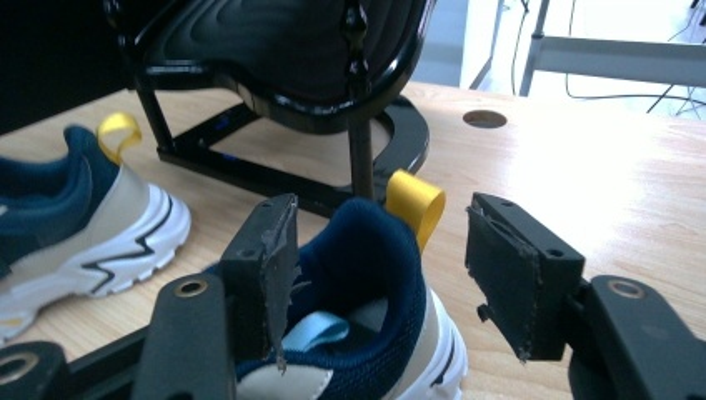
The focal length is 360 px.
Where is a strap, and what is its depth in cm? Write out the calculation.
Position in the image: (415, 204)
Edges: (386, 198), (435, 222)
Size in pixels = sqrt((435 - 386)**2 + (222 - 198)**2) = 55 px
Physical size ~ 2.2 cm
Depth = focal length * physical size / size in pixels = 360 * 2.2 / 55 = 14.4 cm
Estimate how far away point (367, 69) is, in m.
0.223
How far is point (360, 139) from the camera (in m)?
0.247
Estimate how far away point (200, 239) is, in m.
0.293
